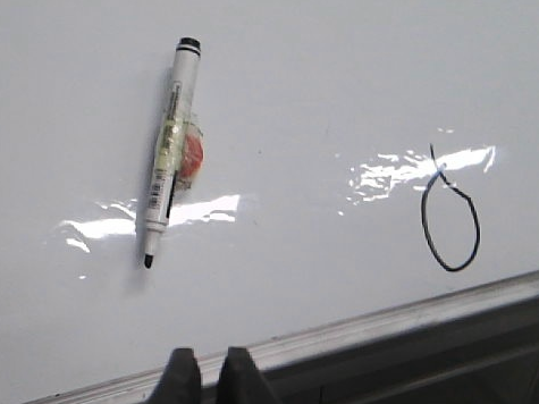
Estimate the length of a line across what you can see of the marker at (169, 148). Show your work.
Real span ≈ 13.5 cm
Endpoints: (146, 265), (191, 38)
Apparent span = sqrt((191 - 146)^2 + (265 - 38)^2) = 231 px
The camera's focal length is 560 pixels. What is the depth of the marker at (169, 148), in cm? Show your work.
Depth = focal length * real span / apparent span = 560 * 13.5 / 231 = 32.7 cm
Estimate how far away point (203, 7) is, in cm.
36.1
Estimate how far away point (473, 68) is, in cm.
41.3
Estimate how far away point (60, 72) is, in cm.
33.3
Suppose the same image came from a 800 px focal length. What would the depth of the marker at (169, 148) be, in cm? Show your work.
Depth = focal length * real span / apparent span = 800 * 13.5 / 231 = 46.8 cm
